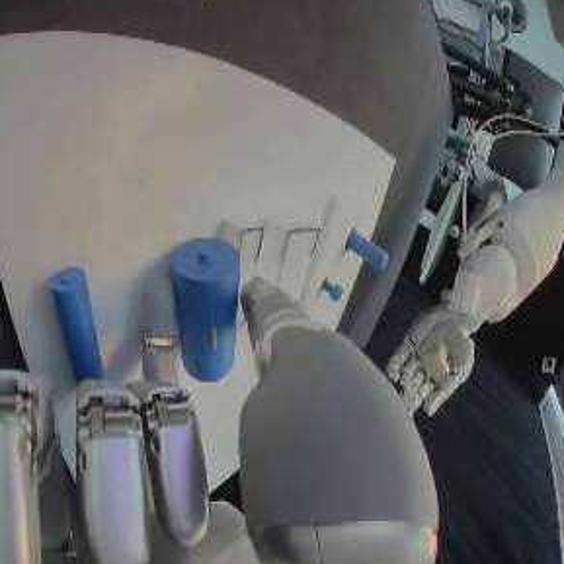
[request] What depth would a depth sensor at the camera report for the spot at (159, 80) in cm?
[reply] Approx. 8.6 centimetres
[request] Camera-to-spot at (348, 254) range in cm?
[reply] Approx. 30.7 centimetres
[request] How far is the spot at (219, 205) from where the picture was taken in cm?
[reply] Approx. 13.4 centimetres
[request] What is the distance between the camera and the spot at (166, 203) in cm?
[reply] Approx. 10.9 centimetres
